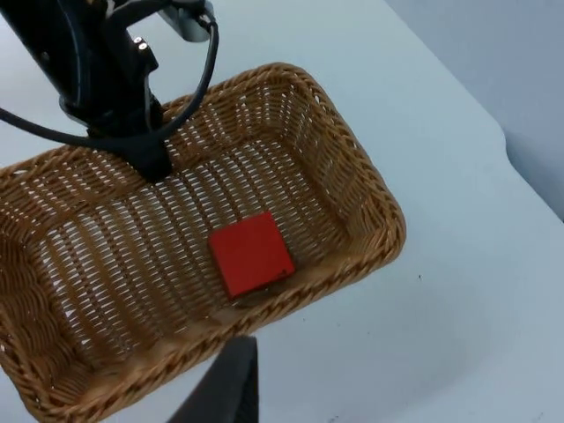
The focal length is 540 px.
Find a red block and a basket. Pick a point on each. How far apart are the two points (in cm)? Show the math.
Red block: pixel (249, 250), depth ~ 50.6 cm
Basket: pixel (115, 299), depth ~ 52.2 cm
Gap in the image plane ~ 13.9 cm
Depth gap = 52.2 - 50.6 = 1.6 cm
Total distance = sqrt(gap in the image plane**2 + depth gap**2) = sqrt(13.9**2 + 1.6**2) = 14.0 cm
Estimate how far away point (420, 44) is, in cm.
74.7
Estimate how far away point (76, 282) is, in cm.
52.5
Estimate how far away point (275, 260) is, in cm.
50.2
